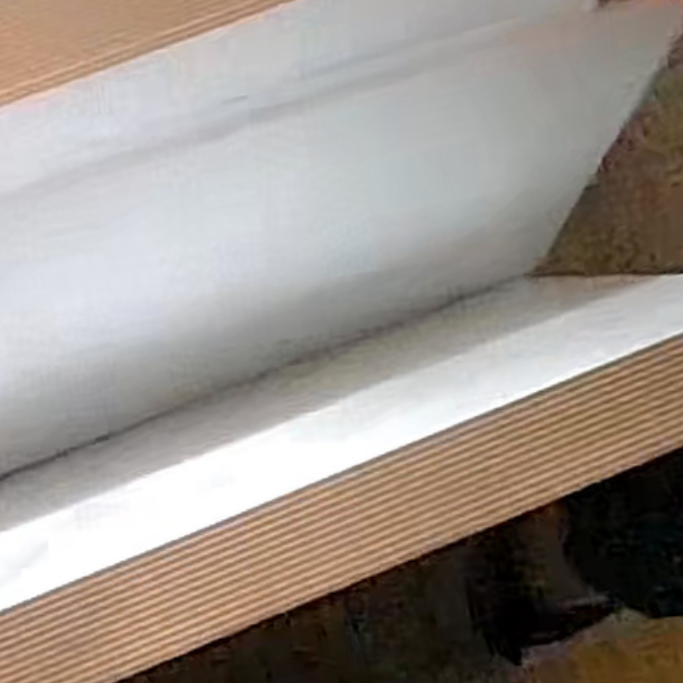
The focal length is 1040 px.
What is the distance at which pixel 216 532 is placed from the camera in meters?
0.42

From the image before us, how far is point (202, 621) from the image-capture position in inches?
16.51

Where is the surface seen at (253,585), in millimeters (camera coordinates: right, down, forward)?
(-37, 95, 424)

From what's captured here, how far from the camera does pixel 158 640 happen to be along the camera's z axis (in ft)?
1.36

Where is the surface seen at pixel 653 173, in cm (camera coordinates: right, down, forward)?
(23.7, -13.4, 85.7)

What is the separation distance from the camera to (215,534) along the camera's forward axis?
421mm

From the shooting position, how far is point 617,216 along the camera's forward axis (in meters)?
0.88

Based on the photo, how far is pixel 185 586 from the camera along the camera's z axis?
1.368 feet

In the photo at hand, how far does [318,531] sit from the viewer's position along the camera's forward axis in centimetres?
43.1

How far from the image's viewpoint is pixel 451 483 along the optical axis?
1.444ft

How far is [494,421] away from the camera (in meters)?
0.44

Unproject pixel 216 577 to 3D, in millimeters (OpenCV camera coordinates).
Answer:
(-51, 92, 420)
